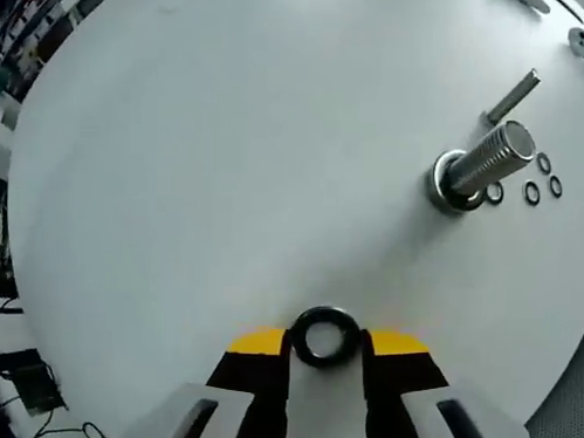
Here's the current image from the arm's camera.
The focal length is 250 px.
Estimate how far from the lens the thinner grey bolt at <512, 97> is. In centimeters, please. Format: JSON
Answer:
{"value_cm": 9.0}
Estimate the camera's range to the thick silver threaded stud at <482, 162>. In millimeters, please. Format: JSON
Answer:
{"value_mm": 81}
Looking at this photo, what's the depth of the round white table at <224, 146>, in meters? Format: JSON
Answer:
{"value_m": 0.156}
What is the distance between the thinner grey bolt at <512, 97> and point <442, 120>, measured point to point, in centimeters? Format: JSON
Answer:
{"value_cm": 5.4}
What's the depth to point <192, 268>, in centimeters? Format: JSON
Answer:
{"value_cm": 14.5}
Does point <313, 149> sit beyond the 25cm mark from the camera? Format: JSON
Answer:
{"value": false}
